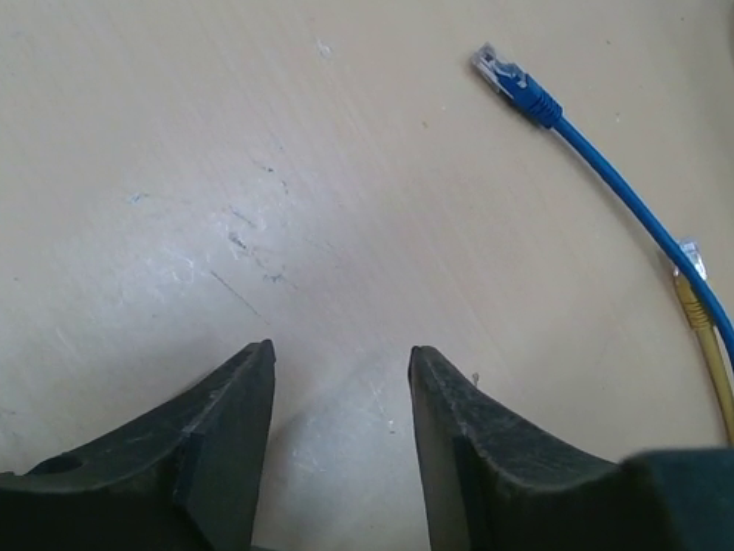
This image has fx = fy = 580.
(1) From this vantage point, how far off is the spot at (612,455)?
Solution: Approx. 8.9 inches
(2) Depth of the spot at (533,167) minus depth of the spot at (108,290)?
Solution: Approx. 3.5 inches
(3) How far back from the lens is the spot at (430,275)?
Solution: Approx. 7.8 inches
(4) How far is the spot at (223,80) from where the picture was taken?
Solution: Approx. 6.9 inches
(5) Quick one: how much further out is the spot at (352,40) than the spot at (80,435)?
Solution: Approx. 2.6 inches
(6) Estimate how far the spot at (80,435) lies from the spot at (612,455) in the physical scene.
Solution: Approx. 7.5 inches
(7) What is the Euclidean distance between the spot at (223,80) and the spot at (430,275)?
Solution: Approx. 3.6 inches
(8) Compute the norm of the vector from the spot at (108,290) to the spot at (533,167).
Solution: Approx. 6.6 inches
